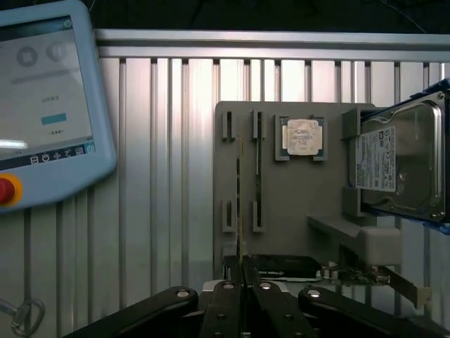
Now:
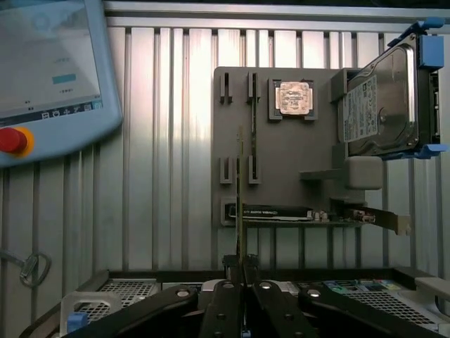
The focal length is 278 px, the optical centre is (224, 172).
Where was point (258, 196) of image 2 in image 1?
[263, 242]
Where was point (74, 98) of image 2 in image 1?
[64, 141]
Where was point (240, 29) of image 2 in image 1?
[244, 59]
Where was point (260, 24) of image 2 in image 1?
[266, 54]
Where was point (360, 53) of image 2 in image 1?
[374, 83]
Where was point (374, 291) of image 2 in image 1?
out of view
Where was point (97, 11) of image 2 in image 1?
[88, 42]
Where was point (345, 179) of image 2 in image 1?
[360, 253]
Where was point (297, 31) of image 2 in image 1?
[306, 60]
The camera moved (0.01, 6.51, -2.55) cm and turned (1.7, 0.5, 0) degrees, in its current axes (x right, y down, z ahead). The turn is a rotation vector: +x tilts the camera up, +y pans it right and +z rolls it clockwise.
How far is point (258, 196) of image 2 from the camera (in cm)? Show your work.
Same point in image 1: (263, 242)
Lens distortion: small
Corrected for the turn = (263, 242) rotated by (-1.7, -0.5, 0) degrees = (261, 251)
Shift in y = 251 − 196 = 55 px
Pixels from centre = 251 − 172 = 79 px
Depth = (focal length × move down − pixels from centre × move ahead) ÷ shift = (278 × 6.51 − 79 × (-2.55)) ÷ 55 = (1809.78 − (-201.45)) ÷ 55 = 2011.23 ÷ 55 = 36.6 cm
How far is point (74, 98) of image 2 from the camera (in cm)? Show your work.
Same point in image 1: (64, 141)
Lens distortion: small
Corrected for the turn = (64, 141) rotated by (-1.7, -0.5, 0) degrees = (61, 149)
Shift in y = 149 − 98 = 51 px
Pixels from centre = 149 − 172 = -23 px
Depth = (focal length × move down − pixels from centre × move ahead) ÷ shift = (278 × 6.51 − (-23) × (-2.55)) ÷ 51 = (1809.78 − 58.65) ÷ 51 = 1751.13 ÷ 51 = 34.3 cm
